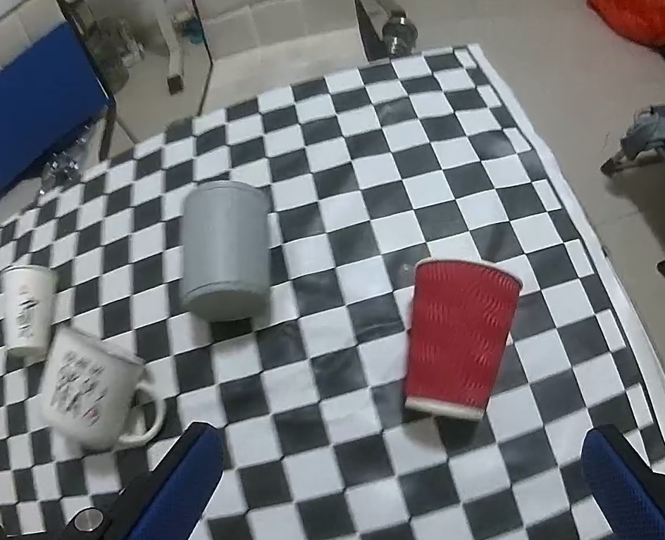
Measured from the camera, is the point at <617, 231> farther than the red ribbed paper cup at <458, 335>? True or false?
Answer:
true
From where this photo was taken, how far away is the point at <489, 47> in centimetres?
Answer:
159.3 centimeters
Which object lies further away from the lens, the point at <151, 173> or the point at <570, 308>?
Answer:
the point at <151, 173>
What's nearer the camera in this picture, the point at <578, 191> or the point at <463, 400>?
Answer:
the point at <463, 400>
